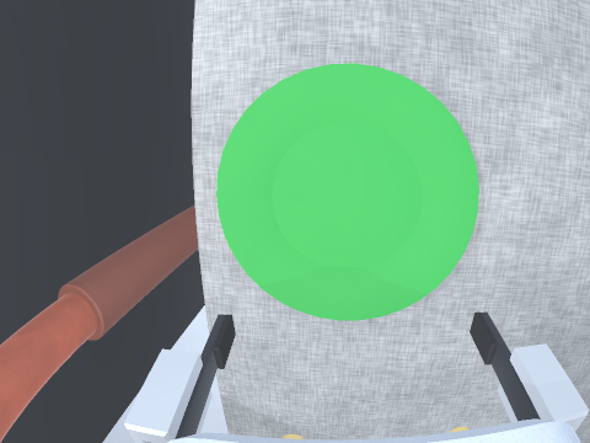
Input: Depth to the plate at (348, 192), please. Reply in plain English.
Output: The plate at (348, 192) lies at roughly 33.7 cm from the camera.
Input: Tell me the distance from the viewpoint to the spot at (112, 261). Reply in plain English.
Output: The spot at (112, 261) is at a depth of 50.2 cm.
Input: From the spot at (563, 85), how far is the plate at (348, 192)? Reply in plain English.
Output: The plate at (348, 192) lies at a distance from the spot at (563, 85) of about 25.3 cm.
Input: How far is the spot at (584, 151) from where the picture was taken? Reply in plain English.
Output: From where the picture was taken, the spot at (584, 151) is about 28.2 cm away.
Input: So how far away from us is the spot at (95, 95) in this picture? Reply in plain English.
Output: The depth at the spot at (95, 95) is 62.0 cm.
